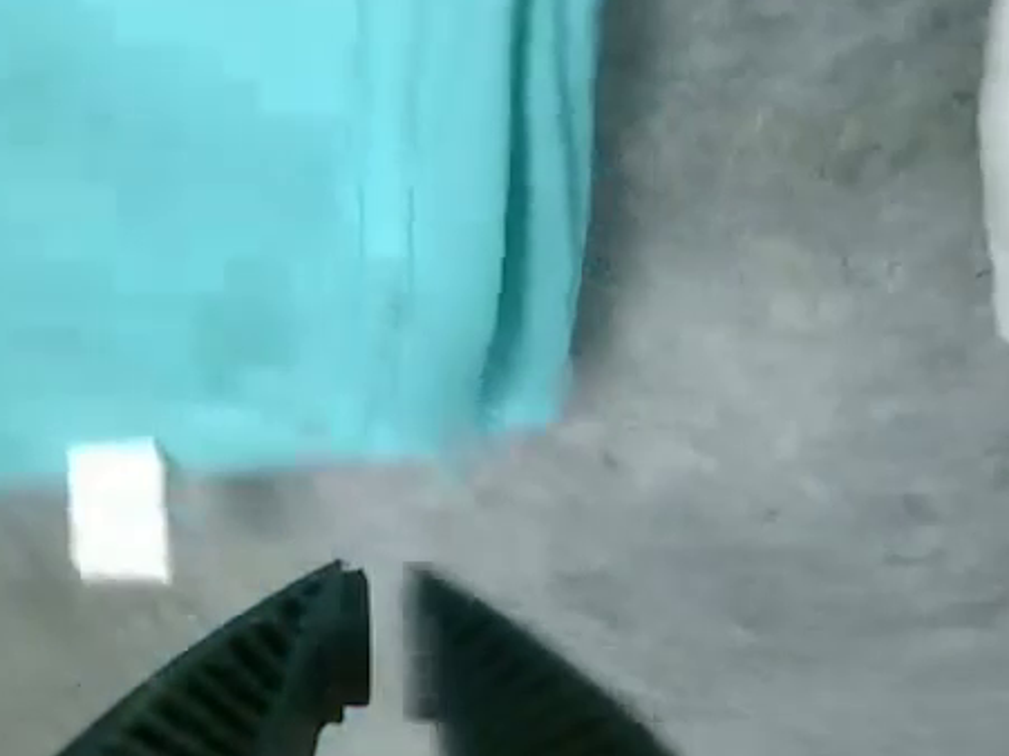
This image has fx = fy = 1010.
(1) How far does the white tag lie from the point of view of this shot? No need to be exact.
Solution: The camera is separated from the white tag by 7 in.
(2) teleop here, will the white tag fit between the pads at 0.32 in open? Write 1 for yes and 0 for no.
Solution: 0
